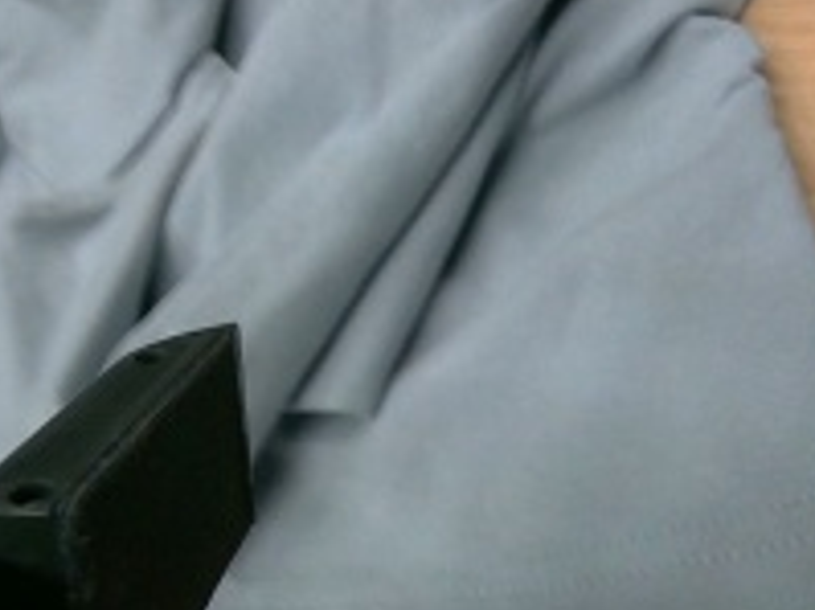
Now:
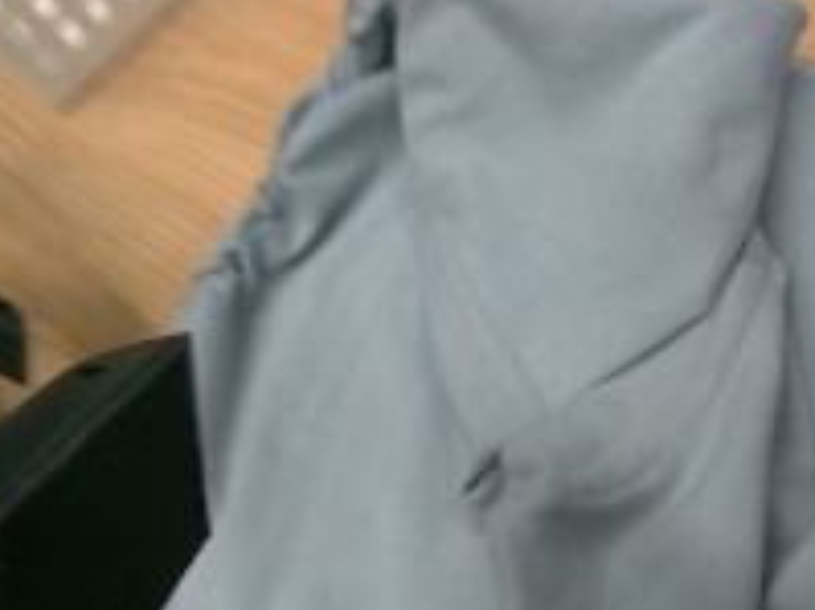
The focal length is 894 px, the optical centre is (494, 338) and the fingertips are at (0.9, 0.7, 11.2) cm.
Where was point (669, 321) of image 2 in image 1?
[145, 124]
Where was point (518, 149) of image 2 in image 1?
[65, 76]
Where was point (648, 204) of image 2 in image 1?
[128, 61]
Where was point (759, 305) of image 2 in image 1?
[207, 92]
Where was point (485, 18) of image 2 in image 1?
out of view
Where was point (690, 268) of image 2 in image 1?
[153, 86]
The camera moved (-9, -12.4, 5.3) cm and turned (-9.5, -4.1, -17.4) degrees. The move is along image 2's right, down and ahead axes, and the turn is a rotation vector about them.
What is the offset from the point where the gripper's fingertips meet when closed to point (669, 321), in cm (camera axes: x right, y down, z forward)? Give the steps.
Same point in image 1: (145, 124)
Lens distortion: small
With the camera's turn undone = (145, 124) rotated by (9.5, 4.1, 17.4) degrees = (301, -123)
Disparity in y = -123 - 321 = -444 px
Pixels from centre = -123 - 338 = -461 px
Depth = (focal length × move down - pixels from centre × move ahead) / disparity = (894 × (-12.4) - (-461) × 5.3) / (-444) = (-11085.6 - (-2443.3)) / (-444) = -8642.3 / (-444) = 19.5 cm
Right of the camera = (x - centre x) × depth / focal length = (669 - 494) × 19.5 / 894 = 3.8 cm
Down from the camera = (y - centre y) × depth / focal length = (321 - 338) × 19.5 / 894 = -0.4 cm
Offset = (right, down, depth) - fingertips = (3.8, -0.4, 19.5) - (0.9, 0.7, 11.2) = (2.9, -1.1, 8.3) cm
Between the fingers? no
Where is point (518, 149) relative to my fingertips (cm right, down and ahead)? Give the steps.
Same point in image 1: (65, 76)
Lens distortion: small
With the camera's turn undone = (65, 76) rotated by (9.5, 4.1, 17.4) degrees = (235, -198)
Disparity in y = -198 - 149 = -347 px
Pixels from centre = -198 - 338 = -536 px
Depth = (focal length × move down - pixels from centre × move ahead) / disparity = (894 × (-12.4) - (-536) × 5.3) / (-347) = (-11085.6 - (-2840.8)) / (-347) = -8244.8 / (-347) = 23.8 cm
Right of the camera = (x - centre x) × depth / focal length = (518 - 494) × 23.8 / 894 = 0.6 cm
Down from the camera = (y - centre y) × depth / focal length = (149 - 338) × 23.8 / 894 = -5.0 cm
Offset = (right, down, depth) - fingertips = (0.6, -5.0, 23.8) - (0.9, 0.7, 11.2) = (-0.3, -5.7, 12.6) cm
Between the fingers? no
